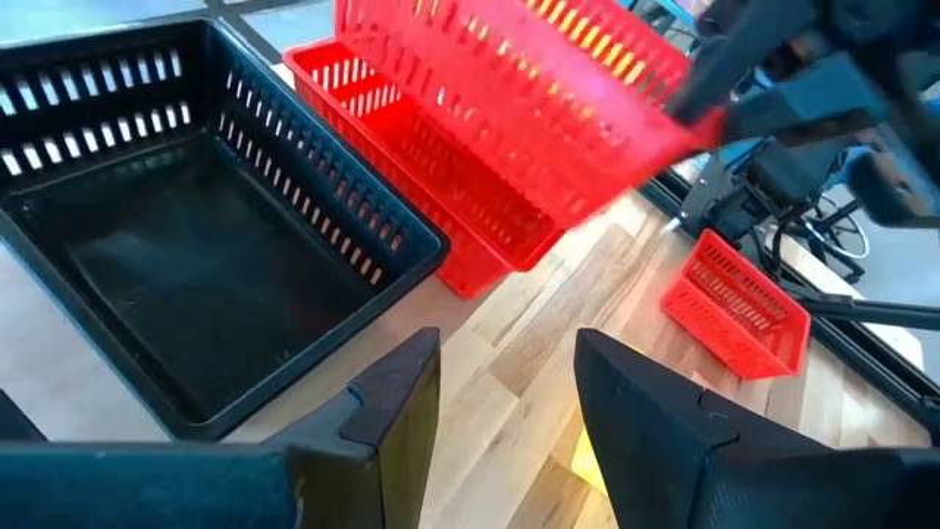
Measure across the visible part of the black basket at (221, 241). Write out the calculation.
Real span ≈ 11.5 cm
Opposite edges: (56, 297), (294, 96)
Apparent span = √((294 − 56)² + (297 − 96)²) = 312 px
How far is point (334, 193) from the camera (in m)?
0.214
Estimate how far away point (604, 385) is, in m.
0.088
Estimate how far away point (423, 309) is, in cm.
24.1
